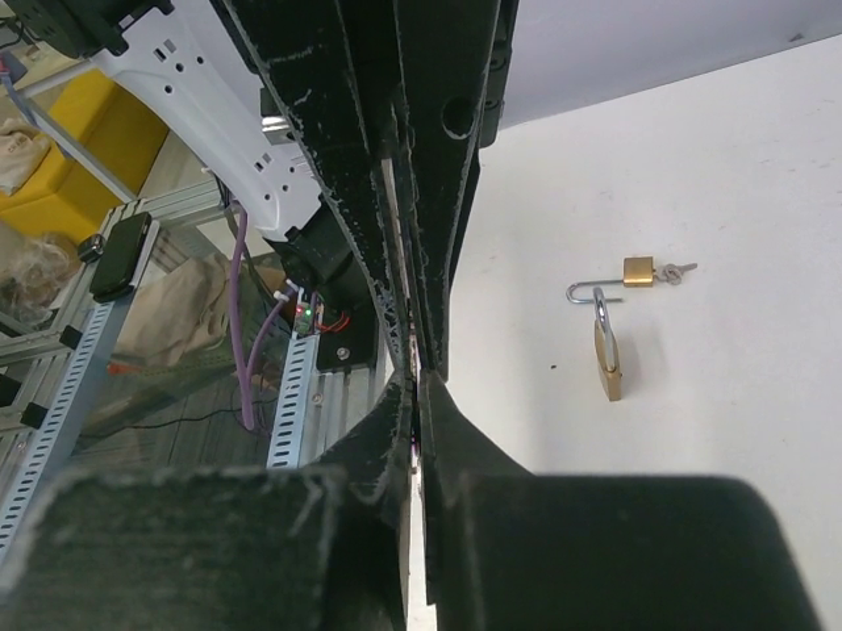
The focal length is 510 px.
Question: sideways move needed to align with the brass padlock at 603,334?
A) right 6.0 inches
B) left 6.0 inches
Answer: A

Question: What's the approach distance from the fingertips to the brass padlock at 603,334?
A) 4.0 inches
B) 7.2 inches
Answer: B

